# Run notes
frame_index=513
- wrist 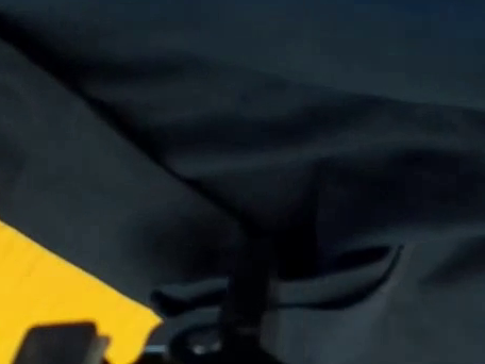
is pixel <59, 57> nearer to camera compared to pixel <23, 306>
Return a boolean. true
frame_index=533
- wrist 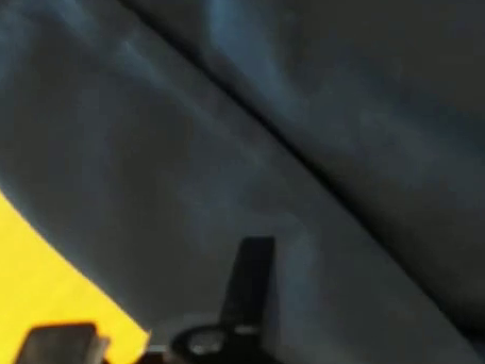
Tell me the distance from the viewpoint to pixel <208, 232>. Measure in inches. 8.5 in
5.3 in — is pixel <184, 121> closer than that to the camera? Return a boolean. false
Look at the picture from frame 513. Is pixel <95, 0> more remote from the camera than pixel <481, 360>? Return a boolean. false
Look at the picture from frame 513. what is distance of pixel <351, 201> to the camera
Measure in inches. 8.9 in
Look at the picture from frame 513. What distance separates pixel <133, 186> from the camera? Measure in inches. 8.8 in
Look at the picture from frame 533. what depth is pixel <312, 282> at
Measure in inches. 8.4 in
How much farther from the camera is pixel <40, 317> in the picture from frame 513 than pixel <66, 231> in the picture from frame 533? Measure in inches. 2.3 in
